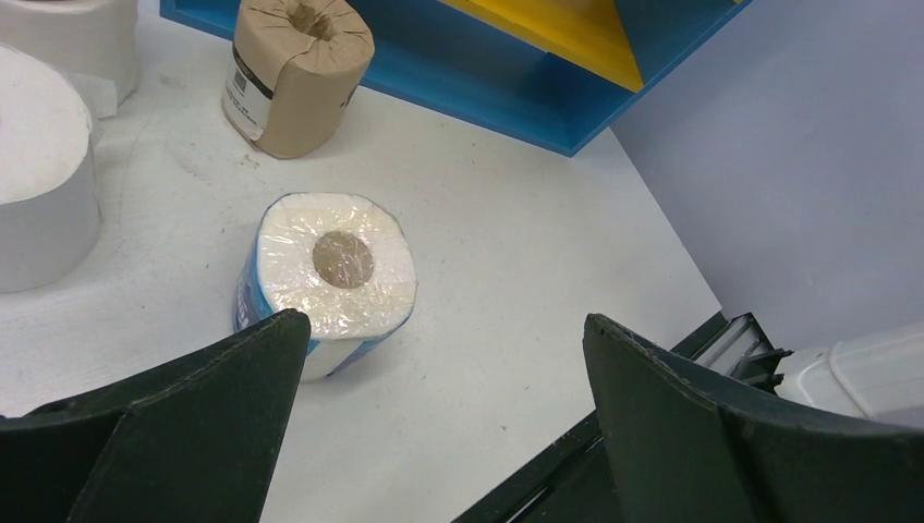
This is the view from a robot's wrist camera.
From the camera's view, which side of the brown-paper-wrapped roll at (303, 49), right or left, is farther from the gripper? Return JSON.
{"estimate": "left"}

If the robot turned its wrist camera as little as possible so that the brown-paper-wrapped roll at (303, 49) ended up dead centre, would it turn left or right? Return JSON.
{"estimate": "left"}

